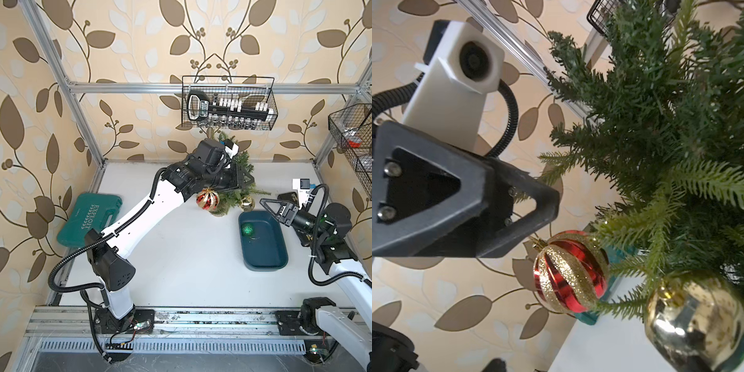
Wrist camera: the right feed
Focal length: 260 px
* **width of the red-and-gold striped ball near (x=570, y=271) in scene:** 3 in.
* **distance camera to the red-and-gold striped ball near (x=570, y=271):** 9 in.
